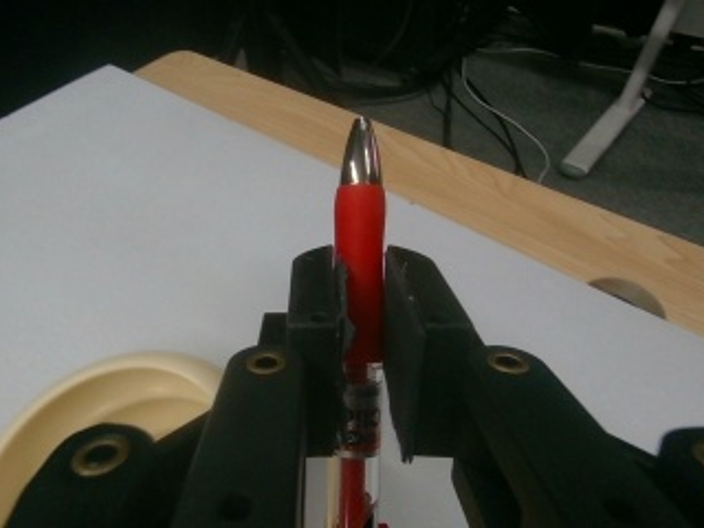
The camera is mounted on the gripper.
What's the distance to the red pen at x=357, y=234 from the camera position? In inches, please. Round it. Depth: 4 in.
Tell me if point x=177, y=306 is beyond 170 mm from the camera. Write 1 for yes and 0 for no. 1
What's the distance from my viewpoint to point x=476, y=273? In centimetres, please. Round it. About 32 cm from the camera.
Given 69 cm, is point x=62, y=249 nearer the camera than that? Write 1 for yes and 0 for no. 1
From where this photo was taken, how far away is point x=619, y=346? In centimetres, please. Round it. I'd estimate 28 cm.
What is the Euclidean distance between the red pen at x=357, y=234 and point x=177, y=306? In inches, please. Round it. It's about 9 in.
